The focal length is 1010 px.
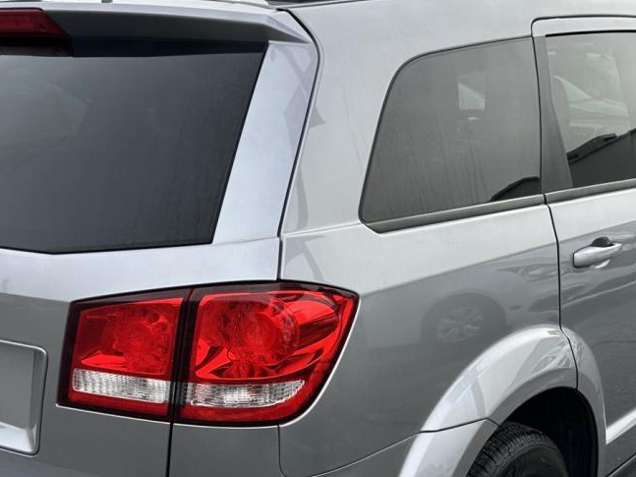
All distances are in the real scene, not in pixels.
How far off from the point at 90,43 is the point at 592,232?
130cm

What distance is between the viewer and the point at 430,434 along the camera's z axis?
199 cm

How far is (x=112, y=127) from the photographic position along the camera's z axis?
1.99 meters

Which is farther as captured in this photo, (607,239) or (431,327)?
(607,239)

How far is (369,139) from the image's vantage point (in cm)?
202

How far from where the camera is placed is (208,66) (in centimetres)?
199

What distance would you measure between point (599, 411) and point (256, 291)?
4.19ft

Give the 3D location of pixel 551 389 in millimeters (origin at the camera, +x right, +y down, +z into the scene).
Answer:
(564, 364, 2403)

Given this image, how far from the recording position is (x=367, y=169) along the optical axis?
200cm

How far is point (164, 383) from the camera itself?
5.82 ft

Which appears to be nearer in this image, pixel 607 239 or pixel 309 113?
pixel 309 113

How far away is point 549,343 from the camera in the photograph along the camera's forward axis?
2352mm

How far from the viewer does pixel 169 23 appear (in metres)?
2.04

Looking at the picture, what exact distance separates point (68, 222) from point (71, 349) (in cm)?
24

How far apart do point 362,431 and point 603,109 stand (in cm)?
144

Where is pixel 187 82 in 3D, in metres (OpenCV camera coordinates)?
(-0.25, -0.30, 1.99)

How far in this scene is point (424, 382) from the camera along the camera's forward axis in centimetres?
198

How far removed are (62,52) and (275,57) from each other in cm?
50

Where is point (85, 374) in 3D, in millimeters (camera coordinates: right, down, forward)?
(-420, 246, 1824)

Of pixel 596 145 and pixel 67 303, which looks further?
pixel 596 145

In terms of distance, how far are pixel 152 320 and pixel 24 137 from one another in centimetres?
57
